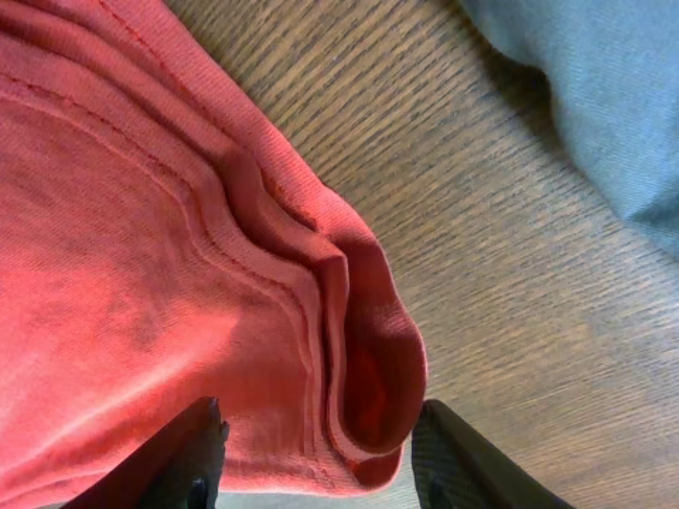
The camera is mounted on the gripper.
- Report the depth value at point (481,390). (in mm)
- Around 150 millimeters
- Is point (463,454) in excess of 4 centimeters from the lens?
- Yes
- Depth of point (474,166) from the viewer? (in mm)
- Around 103 millimeters
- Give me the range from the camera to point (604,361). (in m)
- Around 0.136 meters
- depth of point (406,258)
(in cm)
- Around 12.0 centimeters
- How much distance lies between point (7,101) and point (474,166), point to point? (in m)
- Around 0.103 meters
